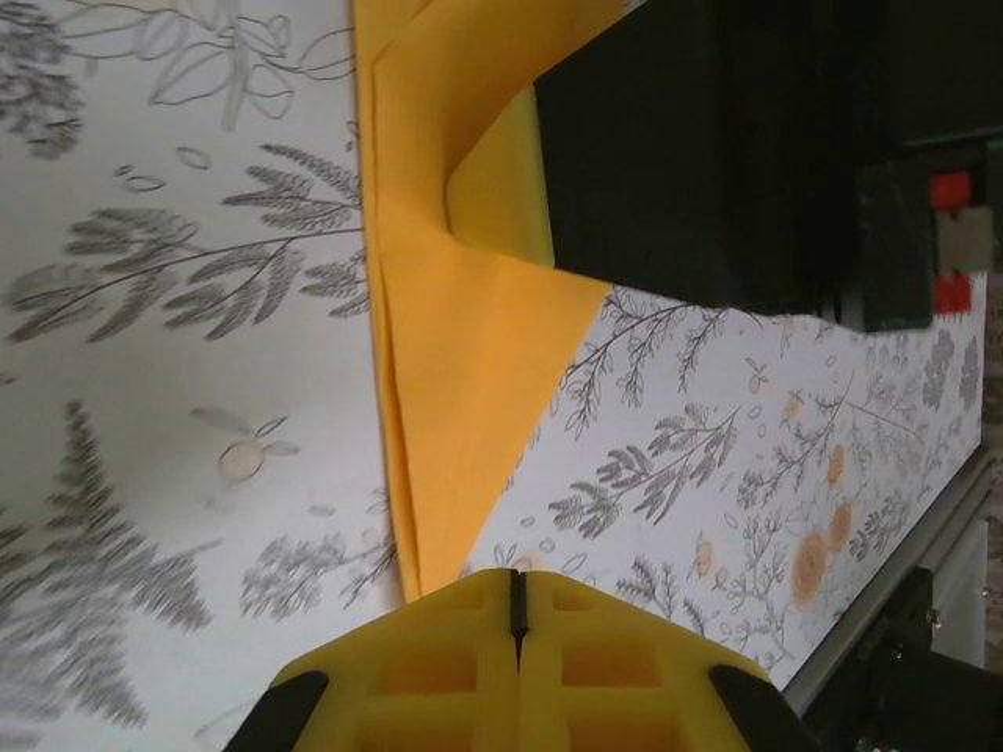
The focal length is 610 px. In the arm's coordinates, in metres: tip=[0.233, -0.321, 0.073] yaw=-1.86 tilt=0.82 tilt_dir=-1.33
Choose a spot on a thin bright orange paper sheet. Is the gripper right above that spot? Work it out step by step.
Thin bright orange paper sheet: at (478, 329)
Going straight down, the gripper lands at: (341, 517)
Gap right in the image ≈ 0.037 m
Gap up in the image ≈ 0.042 m
Image right, in the arm's axes = (cos(yaw), sin(yaw)) = (cos(-1.86), sin(-1.86)) = (-0.285, -0.958)
Image up, in the arm's axes = (-sin(yaw), cos(yaw)) = (0.958, -0.285)
Move = gap right · image right + gap up · image up = 0.037 · (-0.285, -0.958) + 0.042 · (0.958, -0.285) = (0.030, -0.047) m
Goal = tip + move = (0.233, -0.321) + (0.030, -0.047) = (0.263, -0.368) m
Distance to move = √(0.030² + (-0.047)²) = 0.056 m
Lined up (within 0.02 m)? 0.056 ≥ 0.02, so no
